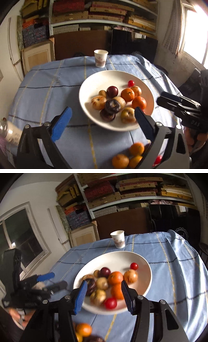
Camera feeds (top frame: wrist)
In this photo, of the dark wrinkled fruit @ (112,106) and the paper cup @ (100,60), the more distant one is the paper cup.
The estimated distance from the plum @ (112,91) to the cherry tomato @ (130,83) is 0.104 m.
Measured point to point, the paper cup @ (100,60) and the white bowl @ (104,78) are 0.119 m apart.
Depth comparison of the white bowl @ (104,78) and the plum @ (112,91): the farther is the white bowl.
